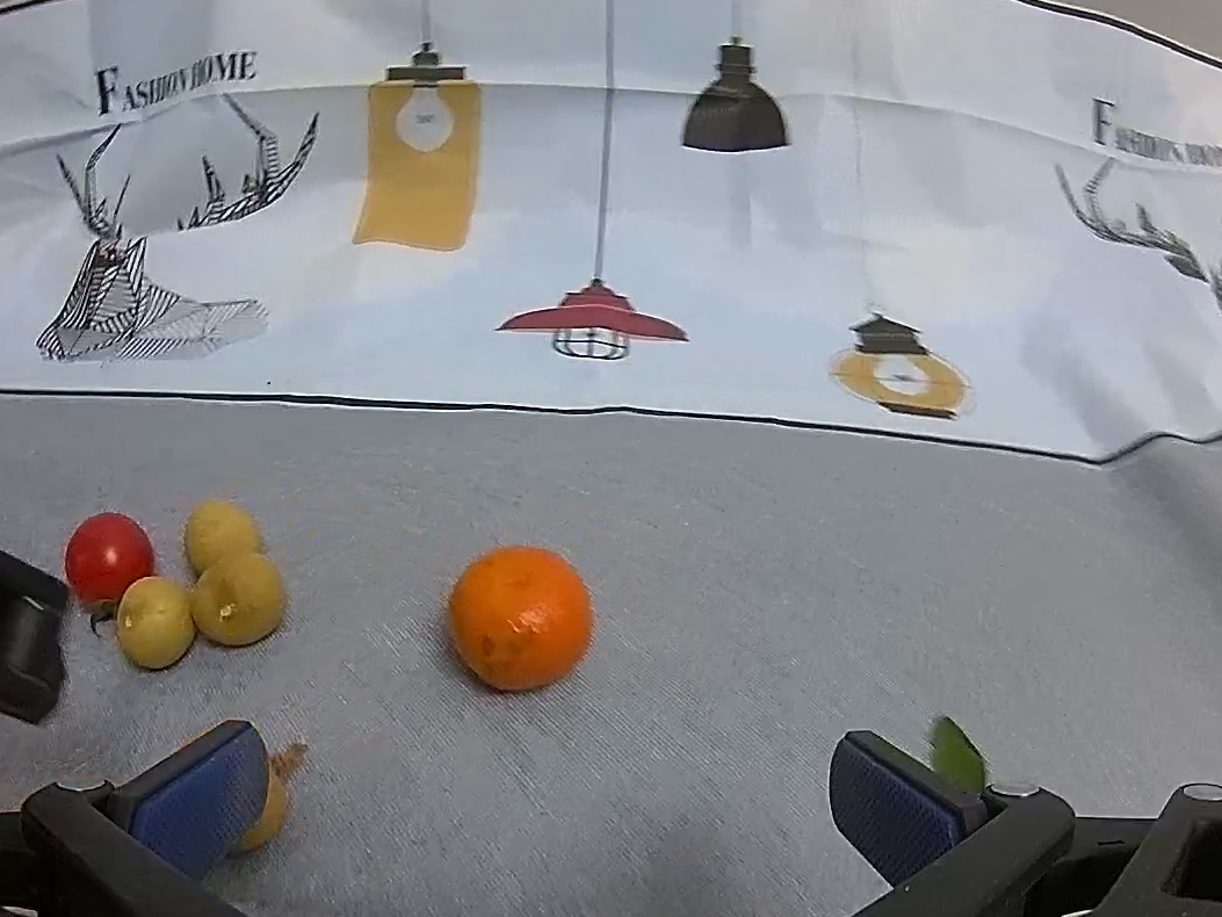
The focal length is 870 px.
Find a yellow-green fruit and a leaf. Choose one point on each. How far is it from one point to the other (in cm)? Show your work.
Yellow-green fruit: at (239, 603), depth ≈ 23.8 cm
Leaf: at (954, 738), depth ≈ 21.9 cm
Gap in the image plane ≈ 20.5 cm
Depth gap = 23.8 - 21.9 = 1.9 cm
Distance = sqrt(gap in the image plane^2 + depth gap^2) = sqrt(20.5^2 + 1.9^2) = 20.6 cm
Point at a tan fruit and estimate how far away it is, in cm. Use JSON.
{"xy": [219, 529], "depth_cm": 25.4}
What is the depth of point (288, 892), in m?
0.187
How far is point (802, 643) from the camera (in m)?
0.246
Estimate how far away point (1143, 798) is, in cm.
19.7
